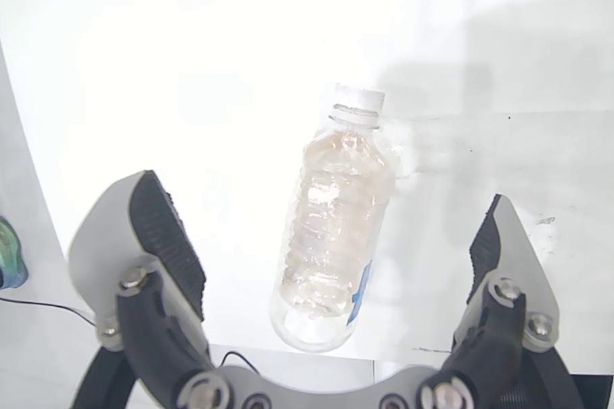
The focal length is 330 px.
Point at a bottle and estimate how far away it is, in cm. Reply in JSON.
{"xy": [344, 180], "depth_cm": 19.5}
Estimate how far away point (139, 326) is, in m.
0.07
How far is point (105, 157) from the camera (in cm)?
27.1
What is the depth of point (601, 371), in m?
0.27
